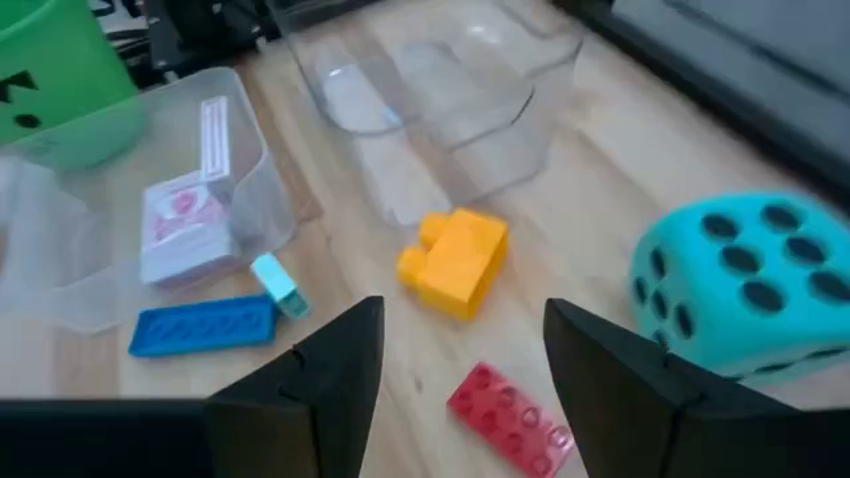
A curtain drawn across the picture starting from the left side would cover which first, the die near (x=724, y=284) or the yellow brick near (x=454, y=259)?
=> The yellow brick.
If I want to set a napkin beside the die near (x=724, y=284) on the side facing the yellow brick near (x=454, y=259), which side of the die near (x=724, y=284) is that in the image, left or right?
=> Left.
